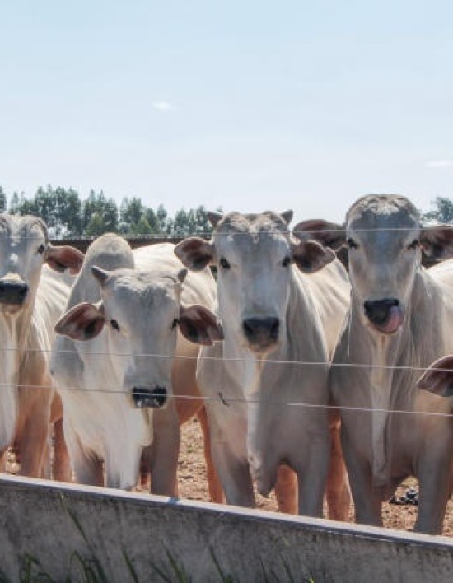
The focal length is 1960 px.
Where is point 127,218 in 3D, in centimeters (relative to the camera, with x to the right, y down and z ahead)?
(-371, -272, 7335)

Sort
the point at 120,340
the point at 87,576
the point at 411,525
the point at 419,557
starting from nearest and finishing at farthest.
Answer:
the point at 419,557 < the point at 87,576 < the point at 120,340 < the point at 411,525

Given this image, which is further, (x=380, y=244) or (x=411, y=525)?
(x=411, y=525)

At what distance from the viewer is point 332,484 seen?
37.3ft

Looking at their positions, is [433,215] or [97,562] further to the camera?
[433,215]

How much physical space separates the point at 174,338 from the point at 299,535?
2.73 m

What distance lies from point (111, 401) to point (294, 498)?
6.37 feet

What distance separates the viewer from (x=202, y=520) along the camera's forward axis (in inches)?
271

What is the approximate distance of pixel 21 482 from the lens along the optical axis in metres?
7.66

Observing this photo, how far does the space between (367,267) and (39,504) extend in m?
1.87

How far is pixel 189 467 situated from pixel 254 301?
5.33m

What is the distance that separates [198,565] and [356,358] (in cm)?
243

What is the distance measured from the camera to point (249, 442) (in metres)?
9.16

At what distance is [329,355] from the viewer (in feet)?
32.8

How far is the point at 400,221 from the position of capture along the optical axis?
8.71m

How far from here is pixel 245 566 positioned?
6.73m

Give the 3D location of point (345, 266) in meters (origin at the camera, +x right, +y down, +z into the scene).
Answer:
(0.88, -0.19, 14.47)

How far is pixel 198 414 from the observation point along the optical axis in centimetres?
1257

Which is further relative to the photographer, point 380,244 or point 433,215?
point 433,215

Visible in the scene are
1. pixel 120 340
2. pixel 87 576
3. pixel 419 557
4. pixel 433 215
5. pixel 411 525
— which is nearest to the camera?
pixel 419 557

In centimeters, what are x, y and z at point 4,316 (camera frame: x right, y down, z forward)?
(-120, 14, 1060)

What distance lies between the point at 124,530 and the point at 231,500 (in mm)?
2488

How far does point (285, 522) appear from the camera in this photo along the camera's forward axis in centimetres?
651
